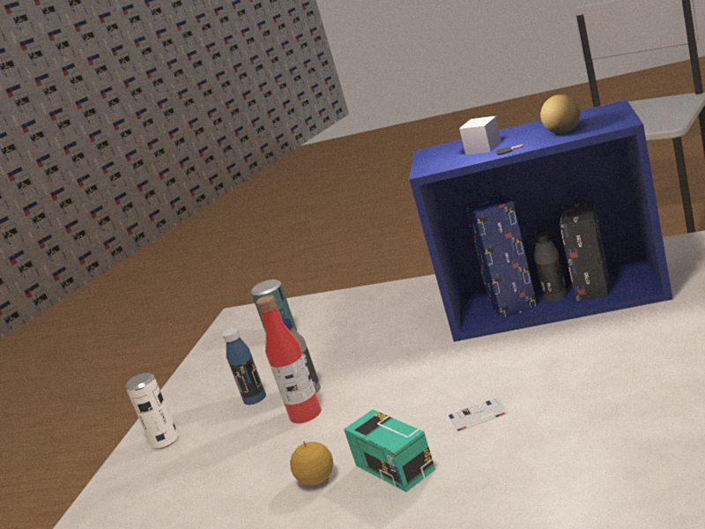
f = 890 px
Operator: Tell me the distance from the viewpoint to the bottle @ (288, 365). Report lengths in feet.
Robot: 4.9 feet.
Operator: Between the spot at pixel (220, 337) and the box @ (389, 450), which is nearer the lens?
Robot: The box @ (389, 450).
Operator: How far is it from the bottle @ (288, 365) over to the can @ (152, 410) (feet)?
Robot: 0.9 feet.
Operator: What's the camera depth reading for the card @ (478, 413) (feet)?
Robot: 4.7 feet.
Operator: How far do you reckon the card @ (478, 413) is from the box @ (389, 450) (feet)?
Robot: 0.7 feet.
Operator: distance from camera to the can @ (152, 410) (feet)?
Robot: 5.2 feet.
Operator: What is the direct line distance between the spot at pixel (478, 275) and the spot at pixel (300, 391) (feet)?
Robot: 1.6 feet.
